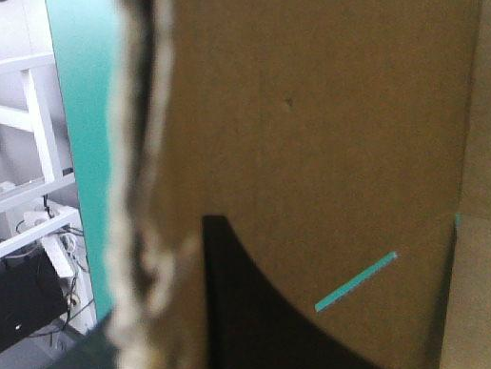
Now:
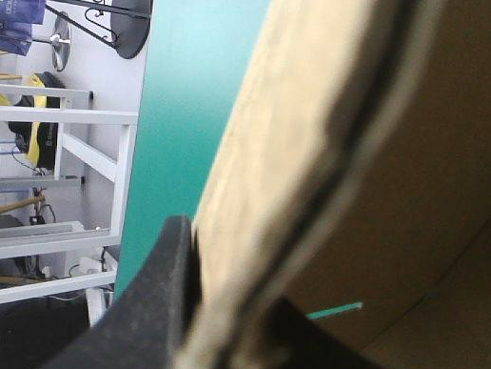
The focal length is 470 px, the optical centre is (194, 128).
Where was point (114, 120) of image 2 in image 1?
[10, 68]
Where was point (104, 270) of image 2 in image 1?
[51, 216]
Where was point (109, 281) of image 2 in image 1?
[61, 224]
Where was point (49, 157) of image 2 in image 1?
out of view
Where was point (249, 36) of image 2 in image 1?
out of view
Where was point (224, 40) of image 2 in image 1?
out of view
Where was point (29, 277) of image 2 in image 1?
out of view
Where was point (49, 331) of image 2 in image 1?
[15, 288]
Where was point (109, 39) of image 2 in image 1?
out of view
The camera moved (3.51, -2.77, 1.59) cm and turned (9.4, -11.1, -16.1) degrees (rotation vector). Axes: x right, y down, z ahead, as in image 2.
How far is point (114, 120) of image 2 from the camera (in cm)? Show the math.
Same point in image 1: (10, 68)
Lens distortion: small
Without the rotation = (10, 68) rotated by (-9.4, 11.1, 16.1) degrees = (121, 113)
Shift in x = 121 - 114 = 7 px, too small to triangulate
Depth: about 185.4 cm
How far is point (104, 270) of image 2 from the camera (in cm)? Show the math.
Same point in image 1: (51, 216)
Lens distortion: small
Without the rotation = (51, 216) rotated by (-9.4, 11.1, 16.1) degrees = (113, 261)
Shift in x = 113 - 104 = 9 px, too small to triangulate
Depth: about 208.4 cm
